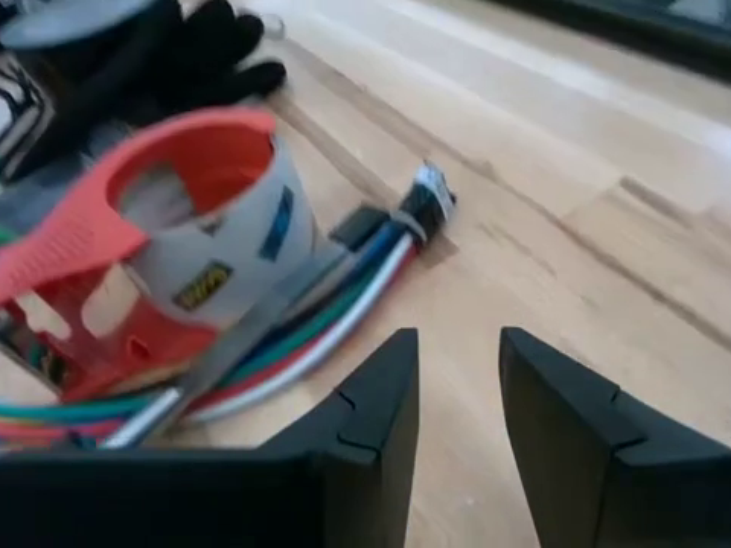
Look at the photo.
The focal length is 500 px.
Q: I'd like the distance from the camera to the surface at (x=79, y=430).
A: 18.9 centimetres
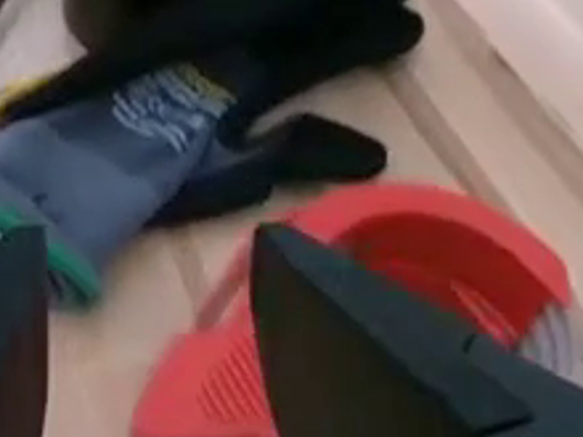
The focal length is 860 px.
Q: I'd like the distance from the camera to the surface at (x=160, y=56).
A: 32.9 centimetres
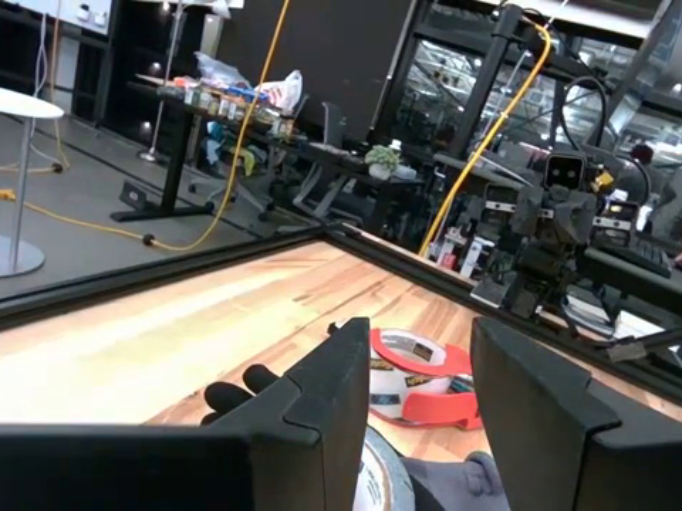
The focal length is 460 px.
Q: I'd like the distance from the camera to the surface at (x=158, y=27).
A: 433.1 centimetres
